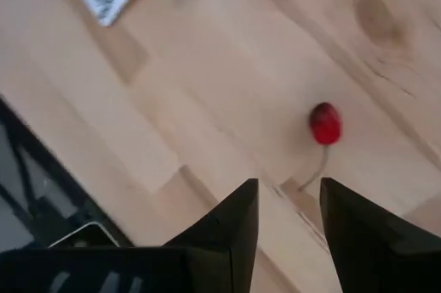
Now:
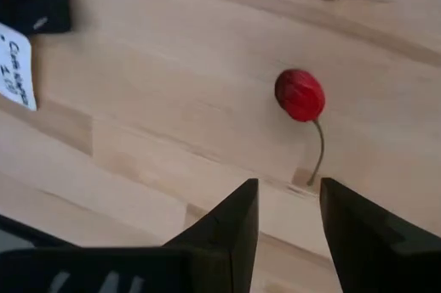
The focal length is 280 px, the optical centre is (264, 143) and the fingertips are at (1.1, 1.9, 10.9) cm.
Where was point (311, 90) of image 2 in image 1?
[337, 125]
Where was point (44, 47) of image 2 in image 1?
out of view
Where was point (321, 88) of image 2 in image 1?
[343, 126]
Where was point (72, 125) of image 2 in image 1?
[129, 54]
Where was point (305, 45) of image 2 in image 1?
[345, 93]
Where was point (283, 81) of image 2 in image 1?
[321, 108]
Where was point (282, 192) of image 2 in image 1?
[268, 190]
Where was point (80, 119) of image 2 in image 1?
[139, 53]
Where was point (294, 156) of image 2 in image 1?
[293, 166]
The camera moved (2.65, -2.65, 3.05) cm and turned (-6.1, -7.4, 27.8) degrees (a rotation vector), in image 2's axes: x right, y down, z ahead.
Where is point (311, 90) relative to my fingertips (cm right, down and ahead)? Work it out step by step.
Same point in image 1: (337, 125)
Lens distortion: small
Without the rotation = (337, 125) rotated by (6.1, 7.4, -27.8) degrees = (352, 51)
Shift in x = 352 − 311 = 41 px
Pixels from centre = 352 − 264 = 88 px
Depth = (focal length × move right − pixels from centre × move ahead) / shift = (280 × 2.65 − 88 × 3.05) / 41 = (742 − 268.4) / 41 = 473.6 / 41 = 11.6 cm
Right of the camera = (x − centre x) × depth / focal length = (311 − 264) × 11.6 / 280 = 1.9 cm
Down from the camera = (y − centre y) × depth / focal length = (90 − 143) × 11.6 / 280 = -2.2 cm
Offset = (right, down, depth) − fingertips = (1.9, -2.2, 11.6) − (1.1, 1.9, 10.9) = (0.8, -4.1, 0.7) cm
If I closed now, would that point be between the fingertips? no
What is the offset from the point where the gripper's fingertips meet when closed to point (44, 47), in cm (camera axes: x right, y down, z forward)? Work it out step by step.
Same point in image 1: out of view, so can't triangulate
Estimated depth ≈ 15.2 cm
Right of the camera ≈ -12.1 cm
Down from the camera ≈ -5.3 cm
Offset = (right, down, depth) − fingertips = (-12.1, -5.3, 15.2) − (1.1, 1.9, 10.9) = (-13.2, -7.2, 4.3) cm
If I closed now, would that point be between the fingertips? no
